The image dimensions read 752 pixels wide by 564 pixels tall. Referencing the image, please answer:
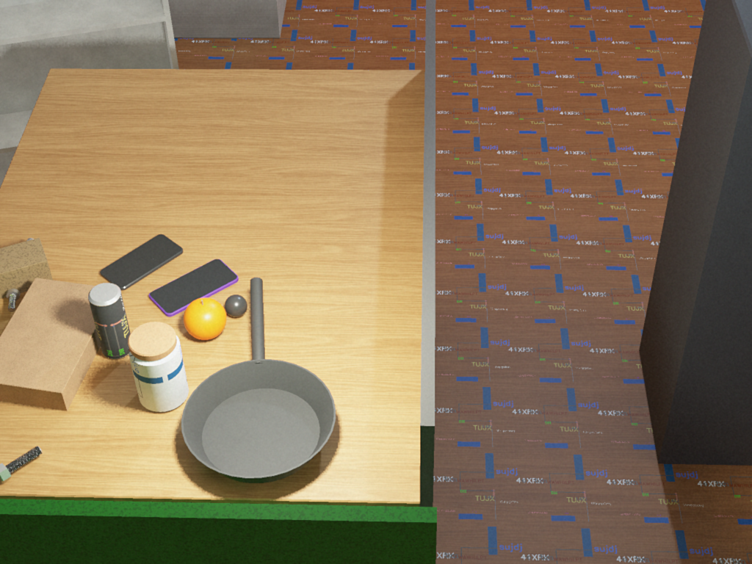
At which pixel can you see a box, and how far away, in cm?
[48, 345], 197.2 cm

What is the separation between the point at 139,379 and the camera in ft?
6.140

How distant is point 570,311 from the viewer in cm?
304.1

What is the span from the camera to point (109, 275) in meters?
2.148

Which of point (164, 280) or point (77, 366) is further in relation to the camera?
point (164, 280)

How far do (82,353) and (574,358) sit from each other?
1.367m

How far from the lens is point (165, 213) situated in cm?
228.3

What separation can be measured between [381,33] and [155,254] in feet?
6.683

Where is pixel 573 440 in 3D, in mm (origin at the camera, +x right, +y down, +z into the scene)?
(453, 363, 2738)

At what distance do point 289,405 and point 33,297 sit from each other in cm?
50.2

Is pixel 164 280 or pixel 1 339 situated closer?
pixel 1 339

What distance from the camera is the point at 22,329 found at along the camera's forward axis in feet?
6.563

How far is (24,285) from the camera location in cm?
212.1

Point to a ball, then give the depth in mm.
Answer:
(236, 305), 2047 mm

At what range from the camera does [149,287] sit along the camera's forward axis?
213.4 centimetres

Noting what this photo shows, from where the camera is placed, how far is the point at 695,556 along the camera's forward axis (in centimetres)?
250.6

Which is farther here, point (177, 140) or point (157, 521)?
point (177, 140)

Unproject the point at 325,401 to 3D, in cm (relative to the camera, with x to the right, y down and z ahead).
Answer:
(-8.0, 18.9, 188.8)

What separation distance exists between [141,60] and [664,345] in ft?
5.061
